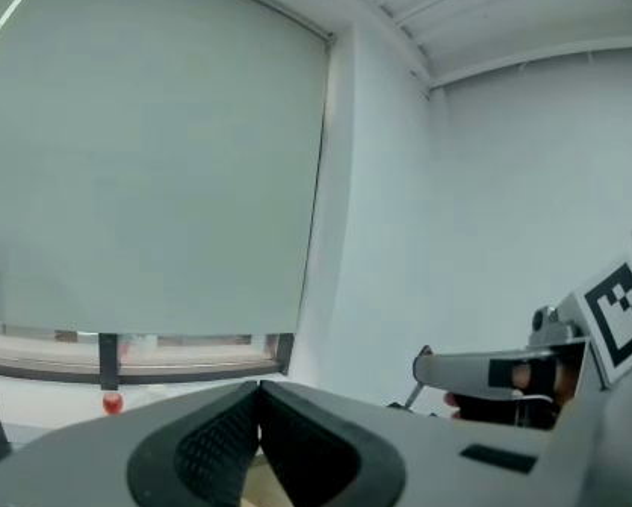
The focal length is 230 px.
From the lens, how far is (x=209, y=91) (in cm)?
81.6

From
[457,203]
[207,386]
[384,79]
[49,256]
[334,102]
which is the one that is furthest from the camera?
[457,203]

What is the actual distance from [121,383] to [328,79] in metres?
2.005

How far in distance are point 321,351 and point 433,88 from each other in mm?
2321

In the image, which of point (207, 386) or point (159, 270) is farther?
point (207, 386)

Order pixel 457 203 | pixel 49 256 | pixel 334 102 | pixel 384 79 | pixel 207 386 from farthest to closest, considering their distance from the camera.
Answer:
pixel 457 203, pixel 384 79, pixel 334 102, pixel 207 386, pixel 49 256

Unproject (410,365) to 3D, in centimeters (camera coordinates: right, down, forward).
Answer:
(76.7, 84.7, 166.8)

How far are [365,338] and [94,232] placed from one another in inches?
53.56

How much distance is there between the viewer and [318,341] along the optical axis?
1.096 metres

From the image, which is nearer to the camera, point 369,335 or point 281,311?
point 281,311

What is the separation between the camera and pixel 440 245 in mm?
1721

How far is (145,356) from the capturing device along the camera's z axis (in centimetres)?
88.4

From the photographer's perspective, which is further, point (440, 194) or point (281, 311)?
point (440, 194)

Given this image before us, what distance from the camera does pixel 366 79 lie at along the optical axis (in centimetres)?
121.7

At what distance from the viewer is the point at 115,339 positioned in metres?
0.635

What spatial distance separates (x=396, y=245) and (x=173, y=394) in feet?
4.647

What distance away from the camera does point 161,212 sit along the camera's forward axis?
72.2cm

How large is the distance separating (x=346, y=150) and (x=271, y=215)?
51.0 centimetres

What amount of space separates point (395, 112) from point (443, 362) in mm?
1653

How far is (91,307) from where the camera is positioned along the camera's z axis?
1.812ft

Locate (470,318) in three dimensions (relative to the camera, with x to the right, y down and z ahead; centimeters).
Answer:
(111.3, 43.1, 150.4)

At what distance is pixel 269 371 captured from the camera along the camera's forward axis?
1183mm

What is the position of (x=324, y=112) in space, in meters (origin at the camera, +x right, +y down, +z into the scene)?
(0.078, -0.831, 1.273)
